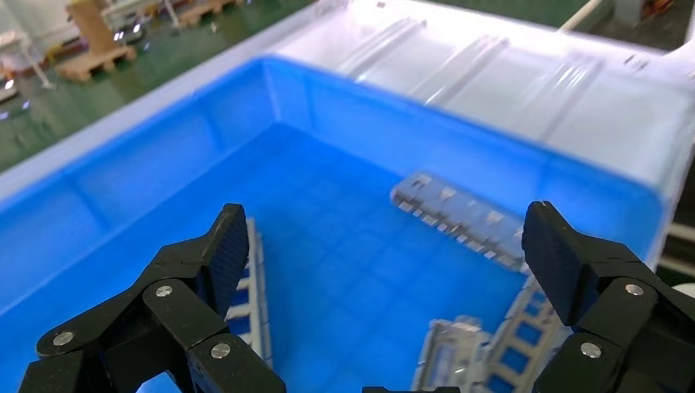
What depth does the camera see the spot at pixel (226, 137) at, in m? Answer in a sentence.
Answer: From the lens, the spot at pixel (226, 137) is about 0.429 m away.
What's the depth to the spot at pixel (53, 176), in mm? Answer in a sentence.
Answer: In camera coordinates, the spot at pixel (53, 176) has a depth of 328 mm.
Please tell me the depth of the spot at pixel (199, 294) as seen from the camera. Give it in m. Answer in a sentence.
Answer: The z-distance from the camera to the spot at pixel (199, 294) is 0.118 m.
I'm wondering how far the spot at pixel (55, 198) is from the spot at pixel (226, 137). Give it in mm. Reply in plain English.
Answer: Straight-line distance, the spot at pixel (226, 137) to the spot at pixel (55, 198): 153 mm.
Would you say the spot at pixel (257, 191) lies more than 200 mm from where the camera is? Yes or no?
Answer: Yes
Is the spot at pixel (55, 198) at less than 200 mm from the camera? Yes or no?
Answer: No
